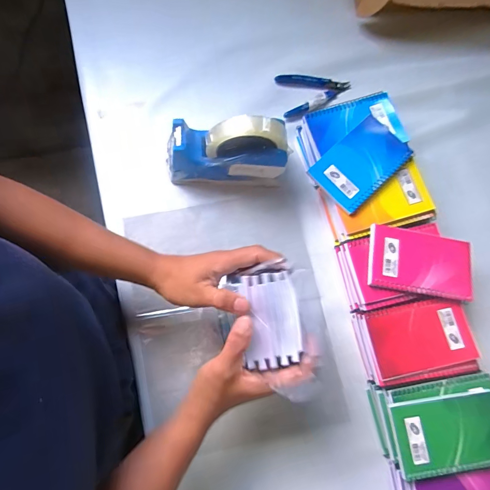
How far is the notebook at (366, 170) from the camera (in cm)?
46.1
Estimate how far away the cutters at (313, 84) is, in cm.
53.0
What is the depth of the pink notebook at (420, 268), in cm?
43.6
